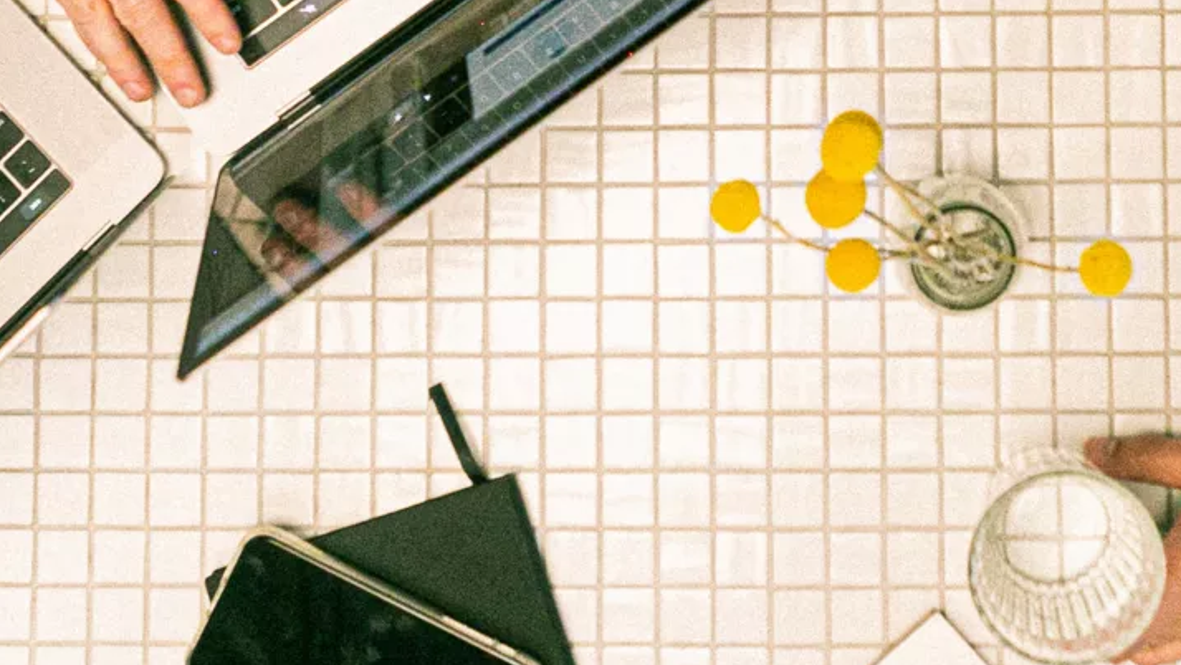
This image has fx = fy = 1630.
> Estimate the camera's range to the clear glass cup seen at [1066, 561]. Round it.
About 28 in.
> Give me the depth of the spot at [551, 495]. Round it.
About 28 in.
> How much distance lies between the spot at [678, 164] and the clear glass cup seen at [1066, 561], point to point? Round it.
About 9 in.
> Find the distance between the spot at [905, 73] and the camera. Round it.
About 28 in.
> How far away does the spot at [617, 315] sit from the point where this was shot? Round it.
About 28 in.
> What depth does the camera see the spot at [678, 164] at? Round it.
About 28 in.
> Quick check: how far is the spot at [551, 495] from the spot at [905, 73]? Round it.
About 10 in.
